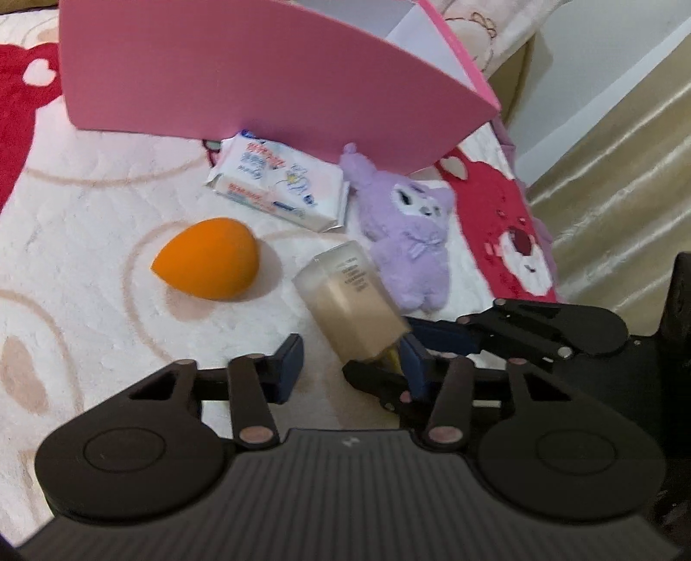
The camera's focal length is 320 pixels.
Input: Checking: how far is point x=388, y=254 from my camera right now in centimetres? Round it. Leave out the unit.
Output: 19
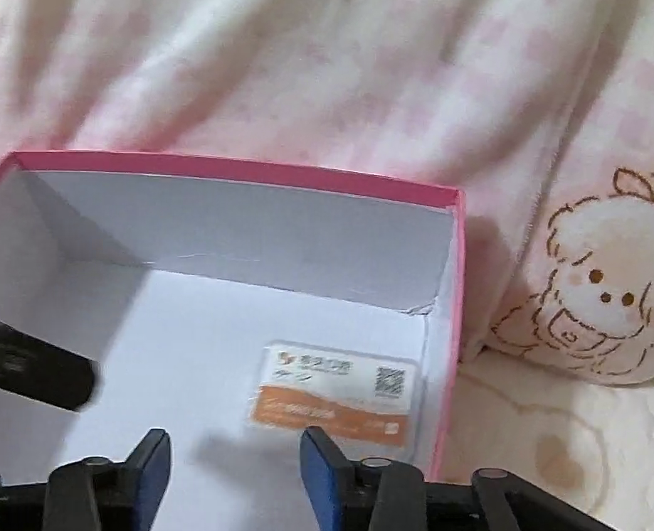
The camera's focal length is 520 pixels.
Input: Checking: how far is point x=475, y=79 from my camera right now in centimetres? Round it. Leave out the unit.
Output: 24
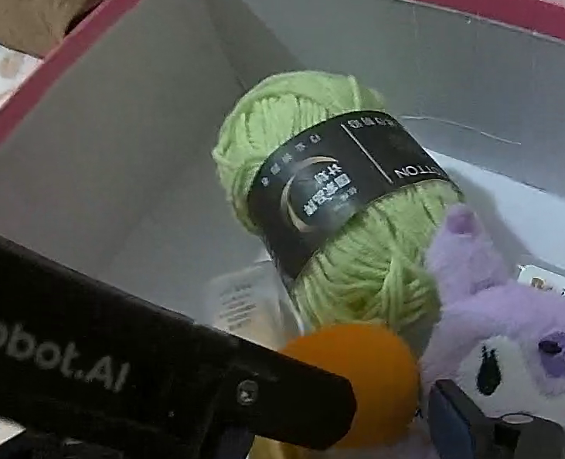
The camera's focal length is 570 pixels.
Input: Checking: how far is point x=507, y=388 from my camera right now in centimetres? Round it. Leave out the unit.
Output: 15
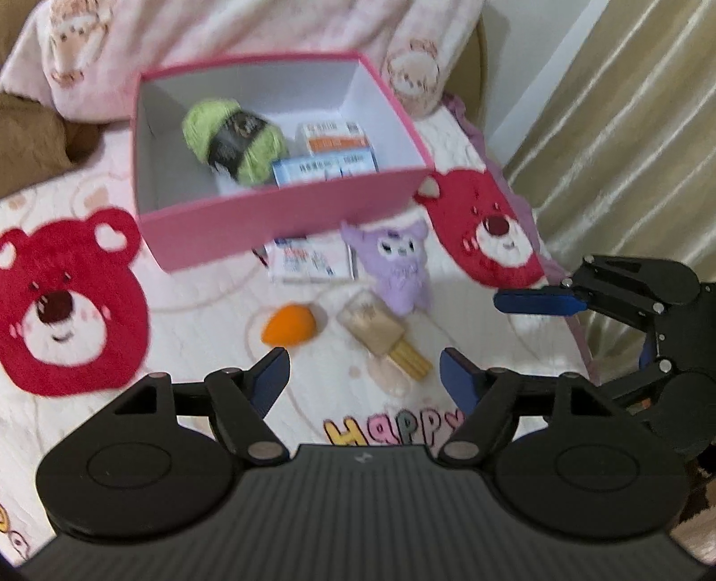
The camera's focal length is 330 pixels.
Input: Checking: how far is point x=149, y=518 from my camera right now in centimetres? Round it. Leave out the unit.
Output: 4
